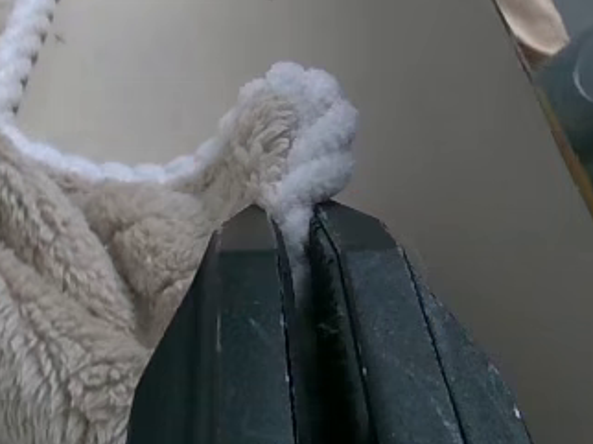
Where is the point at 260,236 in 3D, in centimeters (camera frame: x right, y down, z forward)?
(-0.4, 0.2, 8.2)

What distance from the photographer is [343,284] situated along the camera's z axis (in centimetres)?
7.4

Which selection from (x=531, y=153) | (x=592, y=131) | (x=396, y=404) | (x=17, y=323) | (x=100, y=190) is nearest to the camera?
(x=396, y=404)

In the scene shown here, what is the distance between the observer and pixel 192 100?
0.559ft

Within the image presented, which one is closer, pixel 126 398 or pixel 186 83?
pixel 126 398

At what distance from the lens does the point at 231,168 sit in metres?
0.104

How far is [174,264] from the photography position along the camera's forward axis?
0.104 metres

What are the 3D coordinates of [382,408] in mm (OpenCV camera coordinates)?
(7, 16, 64)

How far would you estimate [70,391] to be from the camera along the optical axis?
3.23 inches

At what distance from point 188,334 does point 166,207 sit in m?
0.047

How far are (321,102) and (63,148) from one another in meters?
0.078

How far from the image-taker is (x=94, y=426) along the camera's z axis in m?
0.080

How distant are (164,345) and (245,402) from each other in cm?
1.1

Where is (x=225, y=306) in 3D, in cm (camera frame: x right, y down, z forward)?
(-0.7, 0.8, 7.1)

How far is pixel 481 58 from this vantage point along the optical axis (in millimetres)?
180

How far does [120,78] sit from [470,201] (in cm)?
8.8

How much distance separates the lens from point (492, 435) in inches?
2.56

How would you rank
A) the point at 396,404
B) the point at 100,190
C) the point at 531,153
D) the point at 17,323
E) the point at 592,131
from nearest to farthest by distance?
the point at 396,404 → the point at 17,323 → the point at 100,190 → the point at 531,153 → the point at 592,131

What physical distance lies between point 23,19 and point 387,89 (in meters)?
0.102

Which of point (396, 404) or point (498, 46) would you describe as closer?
point (396, 404)

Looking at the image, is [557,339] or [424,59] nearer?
[557,339]

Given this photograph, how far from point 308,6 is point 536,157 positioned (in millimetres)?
75

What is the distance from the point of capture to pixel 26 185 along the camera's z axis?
4.20 inches
